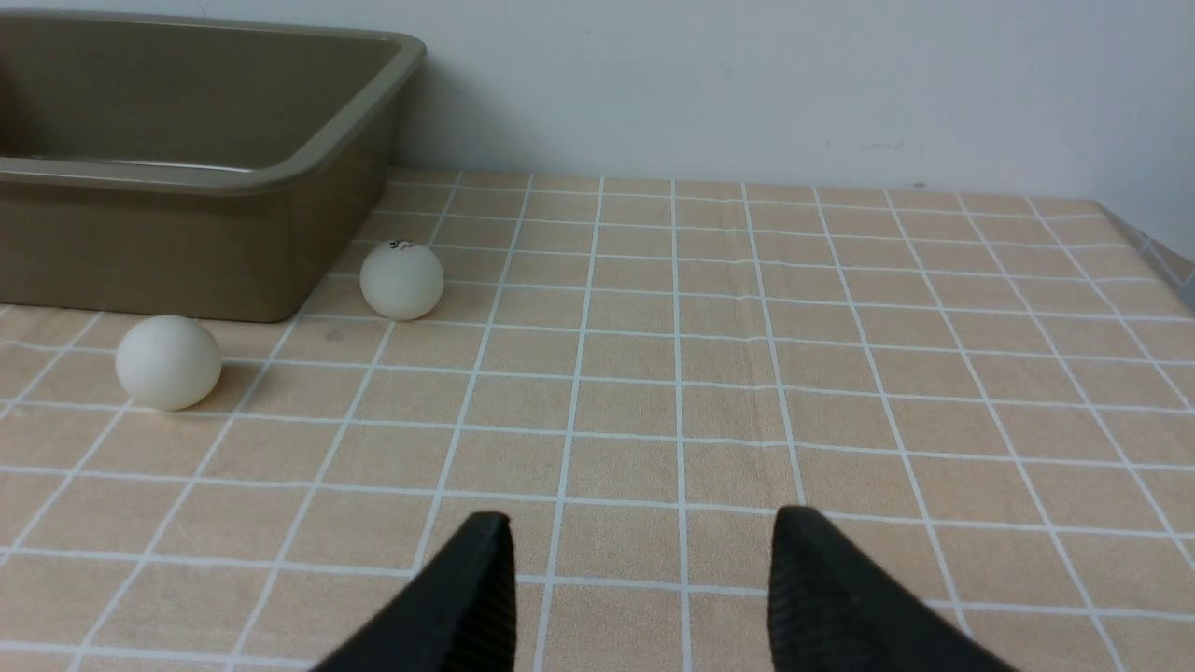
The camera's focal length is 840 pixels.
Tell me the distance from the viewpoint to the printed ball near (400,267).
40.7 cm
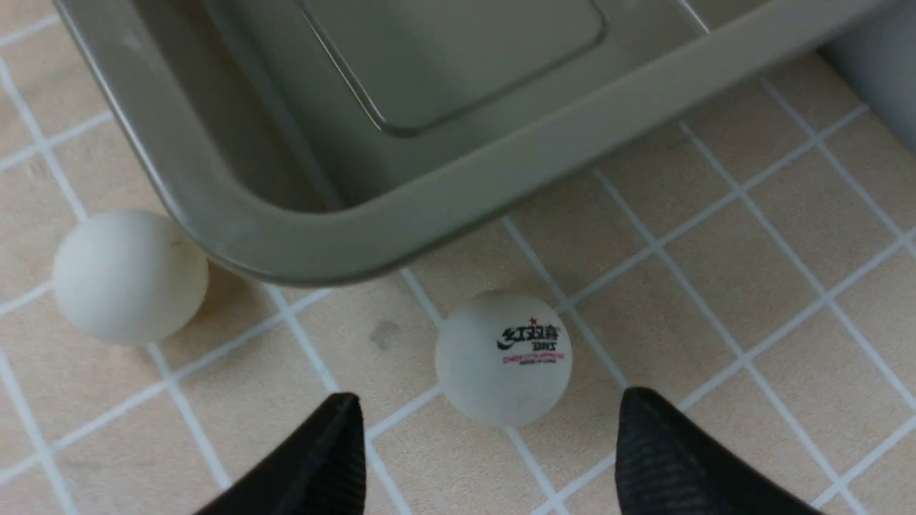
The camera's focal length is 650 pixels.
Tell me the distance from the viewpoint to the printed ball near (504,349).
17.4 cm
